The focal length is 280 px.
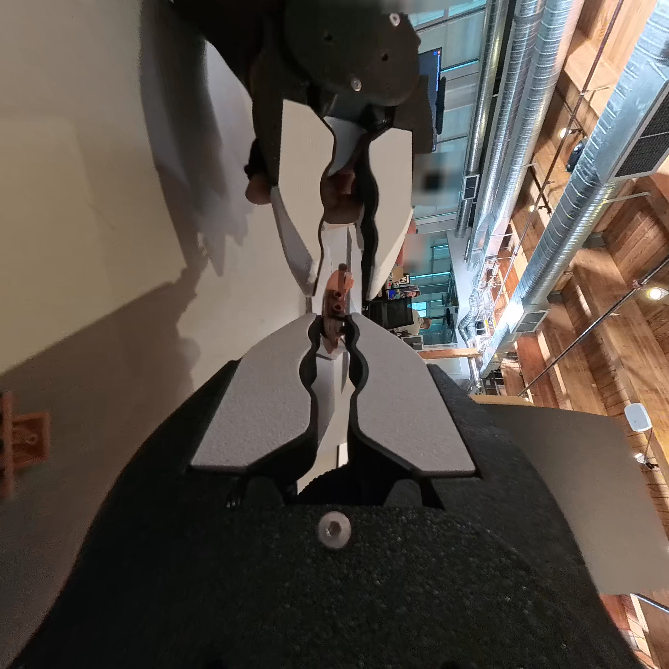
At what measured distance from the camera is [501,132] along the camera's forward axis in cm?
462.8

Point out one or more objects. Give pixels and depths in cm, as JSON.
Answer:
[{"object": "assembly", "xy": [335, 300], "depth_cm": 14.2}]

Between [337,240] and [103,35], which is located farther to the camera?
[337,240]

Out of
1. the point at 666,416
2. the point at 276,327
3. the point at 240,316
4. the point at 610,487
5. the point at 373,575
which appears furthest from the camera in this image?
the point at 666,416

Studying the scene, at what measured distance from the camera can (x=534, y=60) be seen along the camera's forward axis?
11.620 feet

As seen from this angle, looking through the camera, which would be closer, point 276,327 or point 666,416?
point 276,327

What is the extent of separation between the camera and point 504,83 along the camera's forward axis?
4.265 m

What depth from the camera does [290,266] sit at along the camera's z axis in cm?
14.8

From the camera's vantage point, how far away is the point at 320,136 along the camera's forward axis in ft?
0.456

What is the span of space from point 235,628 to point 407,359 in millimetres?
78

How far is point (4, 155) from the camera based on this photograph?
0.094m

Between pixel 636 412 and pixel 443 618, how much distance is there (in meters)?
4.021

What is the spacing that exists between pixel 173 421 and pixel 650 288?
3976mm

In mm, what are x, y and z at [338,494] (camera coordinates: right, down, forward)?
(2, 92, 161)

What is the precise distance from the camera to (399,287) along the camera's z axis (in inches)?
192.94

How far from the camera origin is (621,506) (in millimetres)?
517

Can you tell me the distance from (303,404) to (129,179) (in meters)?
0.144

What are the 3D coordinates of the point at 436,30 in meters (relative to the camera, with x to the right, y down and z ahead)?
(1.768, -5.299, 4.887)
